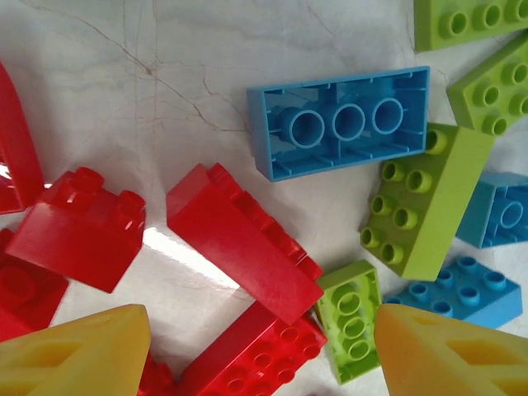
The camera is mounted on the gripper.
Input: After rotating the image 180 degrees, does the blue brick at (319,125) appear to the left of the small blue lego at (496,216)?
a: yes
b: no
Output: b
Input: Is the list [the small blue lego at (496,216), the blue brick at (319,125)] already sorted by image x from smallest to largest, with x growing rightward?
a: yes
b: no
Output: b
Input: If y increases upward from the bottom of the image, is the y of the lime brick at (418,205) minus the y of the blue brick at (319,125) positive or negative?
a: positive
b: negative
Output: b
